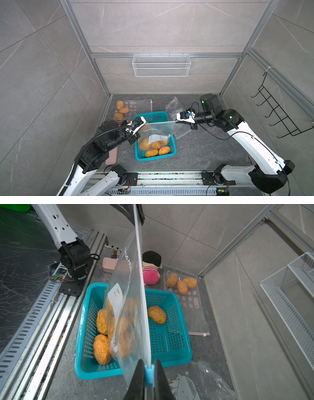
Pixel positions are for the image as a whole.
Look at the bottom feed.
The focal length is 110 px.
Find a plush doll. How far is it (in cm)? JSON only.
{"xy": [151, 271], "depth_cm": 55.5}
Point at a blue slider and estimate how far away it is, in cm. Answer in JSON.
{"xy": [149, 375], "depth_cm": 7.4}
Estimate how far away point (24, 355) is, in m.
0.307
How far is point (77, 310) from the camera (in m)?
0.416
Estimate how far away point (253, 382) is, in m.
0.468
